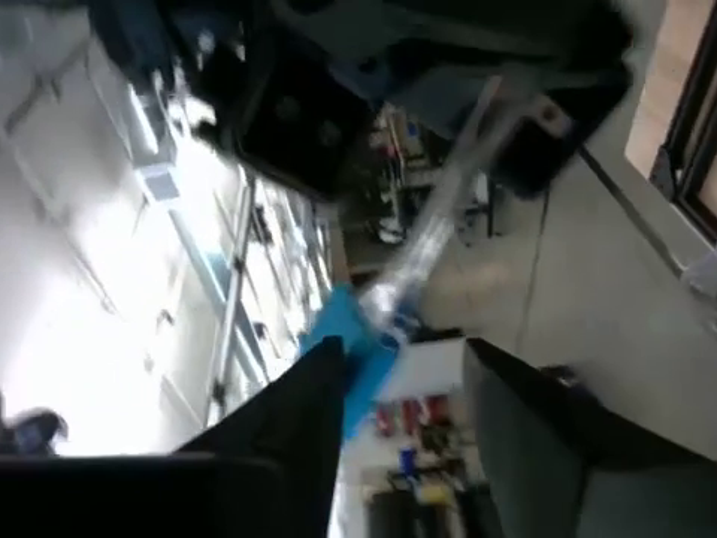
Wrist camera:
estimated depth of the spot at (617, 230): 252.2cm
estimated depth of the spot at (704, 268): 59.6cm
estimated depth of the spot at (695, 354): 202.5cm
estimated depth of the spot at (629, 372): 259.8cm
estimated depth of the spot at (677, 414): 220.3cm
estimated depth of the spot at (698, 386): 203.0cm
